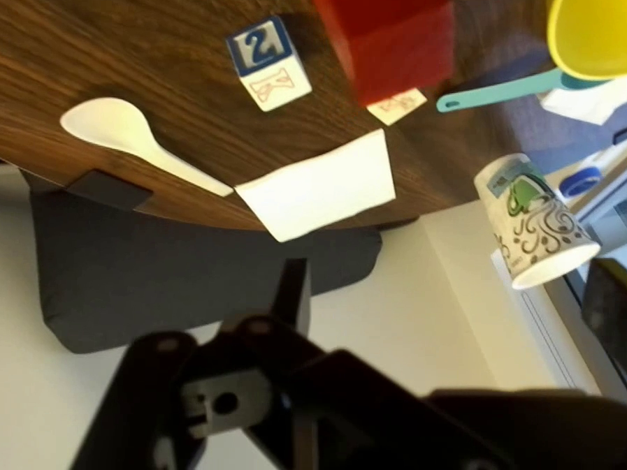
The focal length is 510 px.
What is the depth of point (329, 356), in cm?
9.7
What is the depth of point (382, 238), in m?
1.904
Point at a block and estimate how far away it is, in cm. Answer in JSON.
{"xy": [270, 70], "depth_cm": 25.6}
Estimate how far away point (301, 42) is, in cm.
28.8
